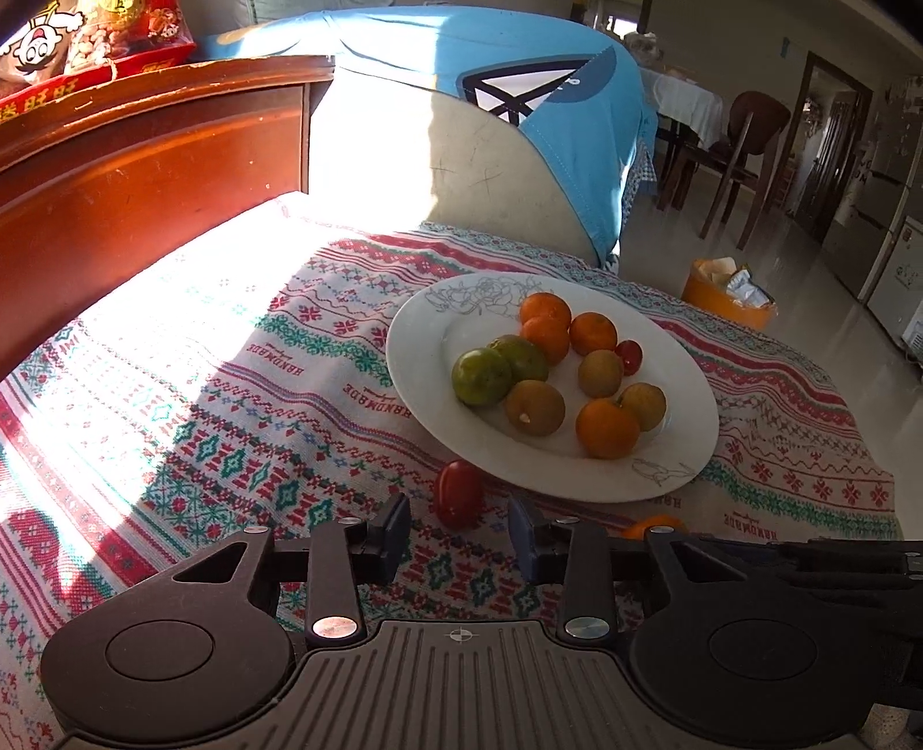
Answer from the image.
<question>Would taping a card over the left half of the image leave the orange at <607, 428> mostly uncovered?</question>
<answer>yes</answer>
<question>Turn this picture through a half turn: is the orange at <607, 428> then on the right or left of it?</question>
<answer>left</answer>
